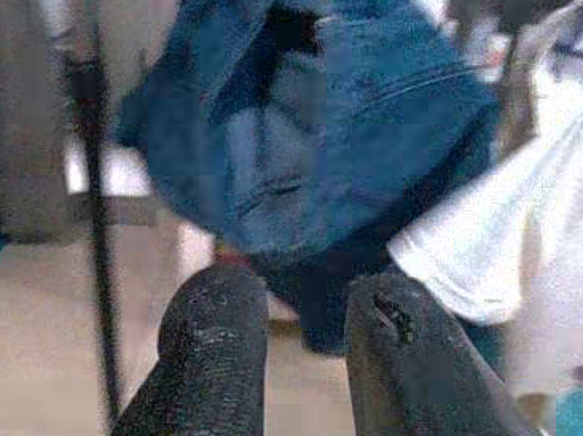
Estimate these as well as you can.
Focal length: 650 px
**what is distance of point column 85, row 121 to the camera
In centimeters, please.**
Measured from the camera, point column 85, row 121 is 54.7 cm away.

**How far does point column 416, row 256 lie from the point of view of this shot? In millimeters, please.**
From the viewpoint of this photo, point column 416, row 256 is 409 mm away.

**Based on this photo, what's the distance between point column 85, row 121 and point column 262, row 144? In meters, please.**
The estimated distance from point column 262, row 144 to point column 85, row 121 is 0.155 m.

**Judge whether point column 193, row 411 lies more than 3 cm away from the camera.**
Yes

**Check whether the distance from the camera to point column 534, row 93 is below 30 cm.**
No

